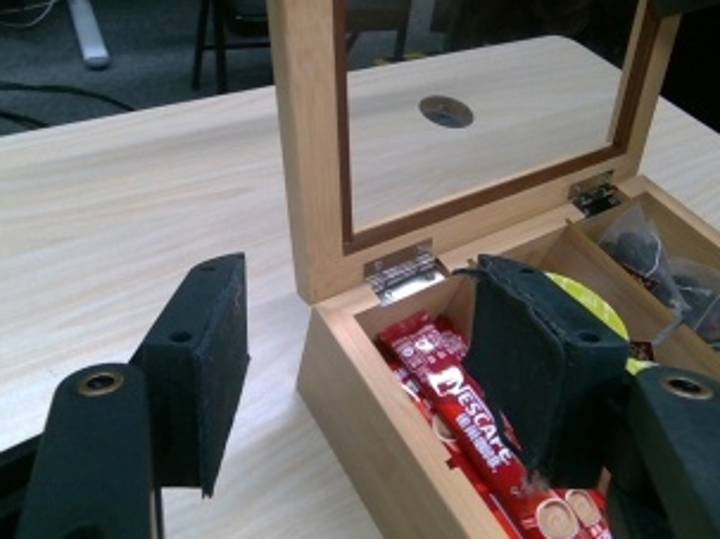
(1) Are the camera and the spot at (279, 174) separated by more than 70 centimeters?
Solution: No
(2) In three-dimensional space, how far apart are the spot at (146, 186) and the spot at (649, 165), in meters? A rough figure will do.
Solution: 0.42
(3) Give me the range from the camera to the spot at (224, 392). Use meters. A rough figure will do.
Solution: 0.09
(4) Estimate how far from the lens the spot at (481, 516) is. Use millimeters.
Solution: 171
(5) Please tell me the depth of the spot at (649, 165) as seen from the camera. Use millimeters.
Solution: 471
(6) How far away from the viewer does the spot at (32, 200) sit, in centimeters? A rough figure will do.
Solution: 31
